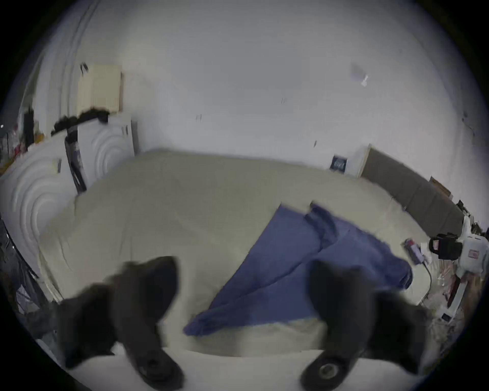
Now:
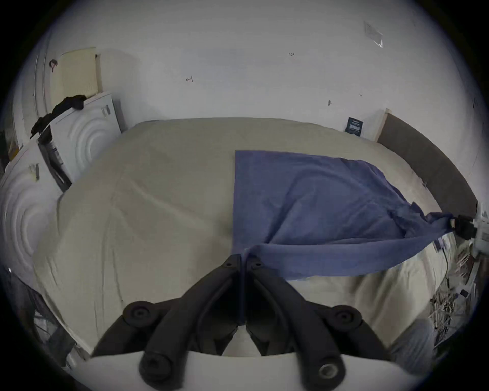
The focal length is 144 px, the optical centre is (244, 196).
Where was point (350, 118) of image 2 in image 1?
[335, 156]
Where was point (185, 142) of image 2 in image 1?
[191, 171]
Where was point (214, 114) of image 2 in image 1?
[216, 149]
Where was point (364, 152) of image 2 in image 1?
[341, 185]
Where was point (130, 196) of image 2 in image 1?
[148, 203]
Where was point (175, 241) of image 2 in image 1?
[180, 234]
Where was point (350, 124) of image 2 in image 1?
[334, 162]
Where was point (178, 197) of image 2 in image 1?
[185, 209]
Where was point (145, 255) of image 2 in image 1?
[157, 241]
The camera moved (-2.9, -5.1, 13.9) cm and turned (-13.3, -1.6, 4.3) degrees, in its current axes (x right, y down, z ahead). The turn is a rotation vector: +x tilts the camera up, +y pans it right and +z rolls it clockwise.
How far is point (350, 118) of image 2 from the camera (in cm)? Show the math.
In image 1: (335, 156)
Lens distortion: too large to triangulate
Depth by eye ≈ 84.6 cm
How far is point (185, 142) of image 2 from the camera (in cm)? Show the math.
In image 1: (191, 171)
Lens distortion: too large to triangulate
Depth by eye ≈ 51.6 cm
